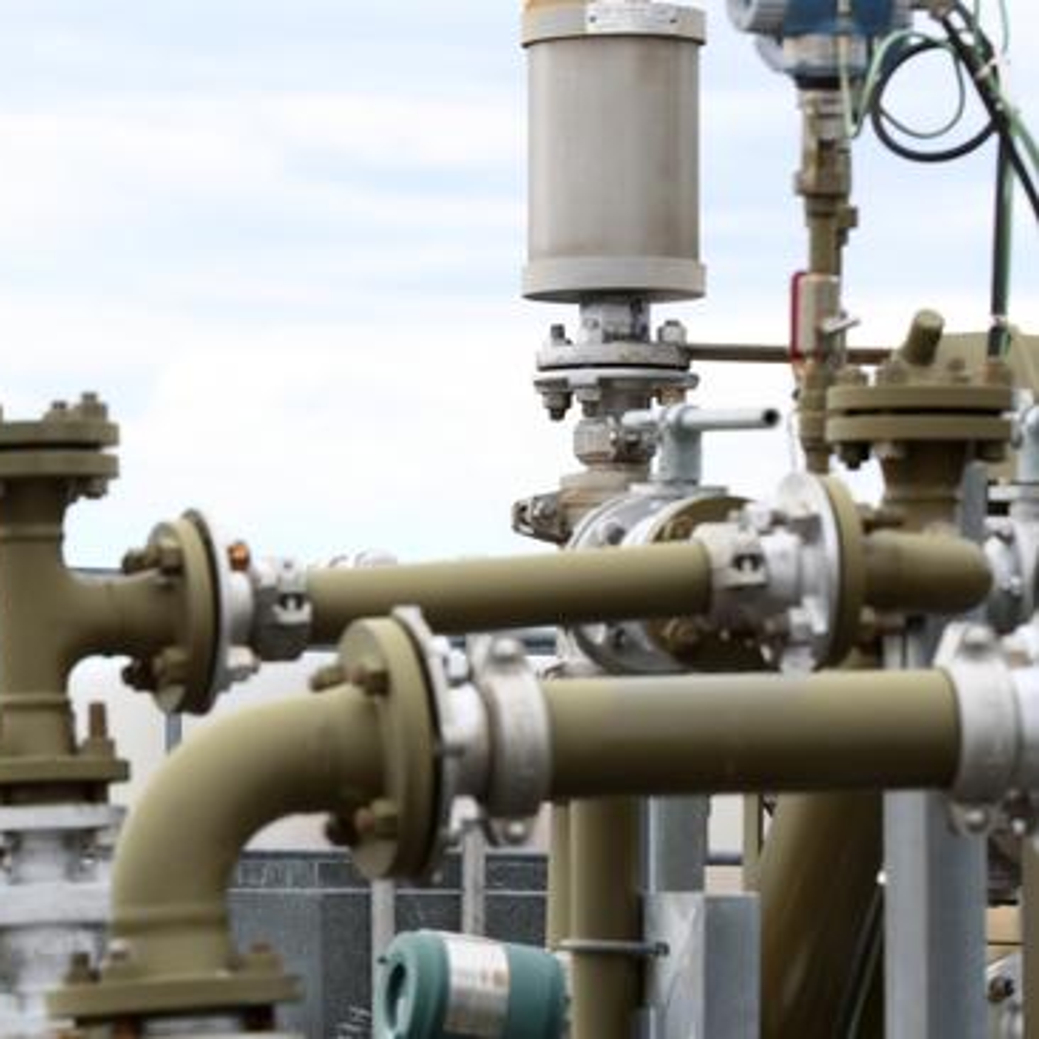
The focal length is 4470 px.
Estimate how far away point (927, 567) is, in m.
7.129
